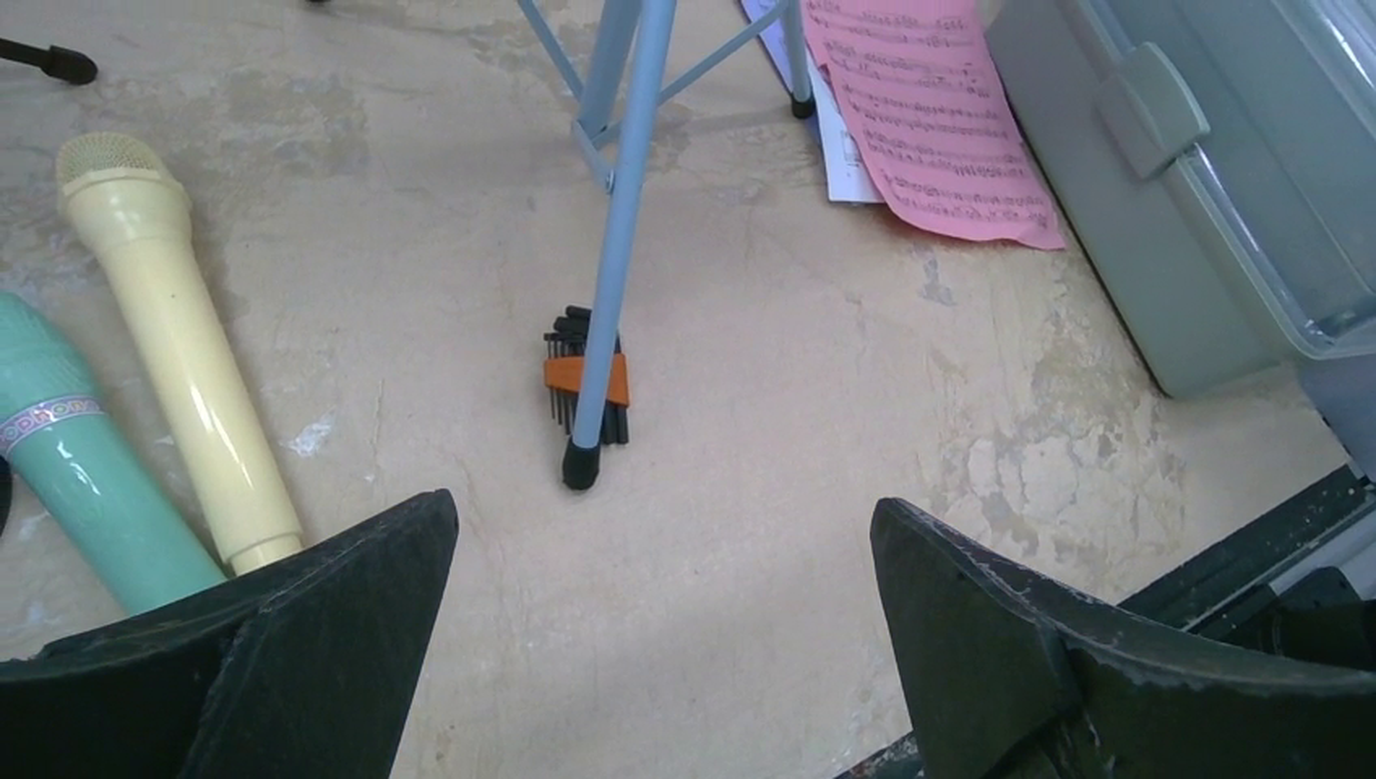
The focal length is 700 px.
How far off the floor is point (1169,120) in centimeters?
12.3
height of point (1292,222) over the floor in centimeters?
14.3
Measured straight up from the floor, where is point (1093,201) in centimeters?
3.6
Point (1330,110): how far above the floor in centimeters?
18.9
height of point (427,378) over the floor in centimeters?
0.0
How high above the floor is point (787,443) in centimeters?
0.0
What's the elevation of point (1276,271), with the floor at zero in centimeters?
12.2
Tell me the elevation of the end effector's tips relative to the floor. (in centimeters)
22.3
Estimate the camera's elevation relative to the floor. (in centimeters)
36.1
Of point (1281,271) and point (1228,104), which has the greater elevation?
point (1228,104)
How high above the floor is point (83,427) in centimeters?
3.5
